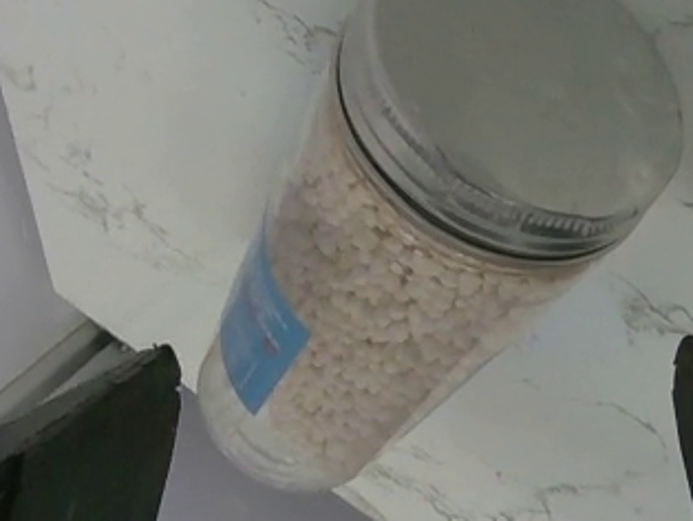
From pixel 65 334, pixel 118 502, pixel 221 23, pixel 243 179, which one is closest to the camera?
pixel 118 502

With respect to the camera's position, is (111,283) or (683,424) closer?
(683,424)

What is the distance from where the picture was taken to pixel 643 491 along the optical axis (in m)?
0.236

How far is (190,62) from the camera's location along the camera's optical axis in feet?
0.792

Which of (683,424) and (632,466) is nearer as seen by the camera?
(683,424)

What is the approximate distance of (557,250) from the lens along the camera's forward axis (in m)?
0.132

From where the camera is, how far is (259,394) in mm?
203

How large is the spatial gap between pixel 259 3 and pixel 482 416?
13.6cm

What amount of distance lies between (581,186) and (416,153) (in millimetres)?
26

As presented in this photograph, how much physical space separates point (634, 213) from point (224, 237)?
17.8 centimetres

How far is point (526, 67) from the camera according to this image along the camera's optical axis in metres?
0.133

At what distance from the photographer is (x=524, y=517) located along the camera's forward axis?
0.284 meters

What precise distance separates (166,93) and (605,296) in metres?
0.140

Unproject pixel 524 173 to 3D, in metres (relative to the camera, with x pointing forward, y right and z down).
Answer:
(0.125, 0.026, -0.013)

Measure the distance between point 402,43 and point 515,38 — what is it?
0.020 m

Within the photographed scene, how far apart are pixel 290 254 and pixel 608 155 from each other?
0.215 feet

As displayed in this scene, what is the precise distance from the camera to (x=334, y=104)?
0.137 meters

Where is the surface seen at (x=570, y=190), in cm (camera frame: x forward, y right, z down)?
(12.7, 3.3, -1.0)

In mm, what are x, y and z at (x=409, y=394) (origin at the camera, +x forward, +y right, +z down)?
(187, 14, 29)

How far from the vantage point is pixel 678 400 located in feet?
0.459

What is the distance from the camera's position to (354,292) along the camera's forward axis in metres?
0.162

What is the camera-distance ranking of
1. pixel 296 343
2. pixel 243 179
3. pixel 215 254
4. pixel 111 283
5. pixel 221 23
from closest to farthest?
1. pixel 296 343
2. pixel 221 23
3. pixel 243 179
4. pixel 215 254
5. pixel 111 283

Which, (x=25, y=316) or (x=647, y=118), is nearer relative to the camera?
(x=647, y=118)
